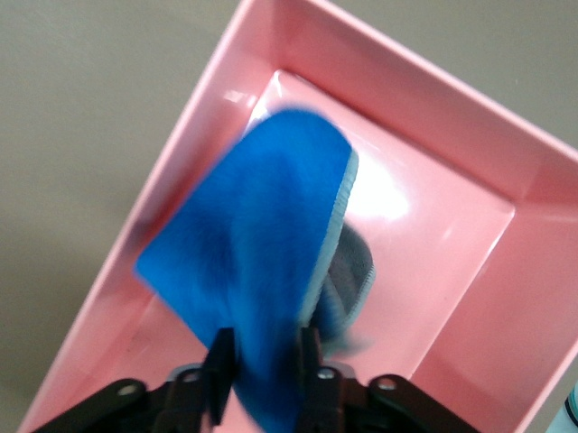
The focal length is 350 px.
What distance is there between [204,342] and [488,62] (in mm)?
281

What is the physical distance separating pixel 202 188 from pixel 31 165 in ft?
0.60

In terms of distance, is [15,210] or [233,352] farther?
[15,210]

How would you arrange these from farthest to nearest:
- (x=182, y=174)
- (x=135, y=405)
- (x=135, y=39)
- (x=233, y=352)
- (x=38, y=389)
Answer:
1. (x=38, y=389)
2. (x=135, y=39)
3. (x=182, y=174)
4. (x=233, y=352)
5. (x=135, y=405)

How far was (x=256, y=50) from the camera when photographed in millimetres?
209

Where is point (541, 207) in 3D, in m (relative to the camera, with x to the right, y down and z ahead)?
(0.181, -0.008, 0.251)

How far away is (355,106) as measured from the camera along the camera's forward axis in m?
0.26

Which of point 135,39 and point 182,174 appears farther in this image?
point 135,39

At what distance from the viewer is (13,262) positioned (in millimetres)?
284

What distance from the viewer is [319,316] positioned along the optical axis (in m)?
0.18

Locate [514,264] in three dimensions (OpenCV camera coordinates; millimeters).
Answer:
(161, 34, 250)

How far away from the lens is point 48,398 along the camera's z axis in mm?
199

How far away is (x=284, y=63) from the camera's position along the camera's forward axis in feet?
0.82

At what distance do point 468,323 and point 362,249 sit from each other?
98mm

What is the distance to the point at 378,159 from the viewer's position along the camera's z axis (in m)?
0.27

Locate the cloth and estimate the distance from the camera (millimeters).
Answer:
[253,226], 159 millimeters

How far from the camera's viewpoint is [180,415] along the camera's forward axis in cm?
9.0

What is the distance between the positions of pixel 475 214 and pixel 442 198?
0.03m
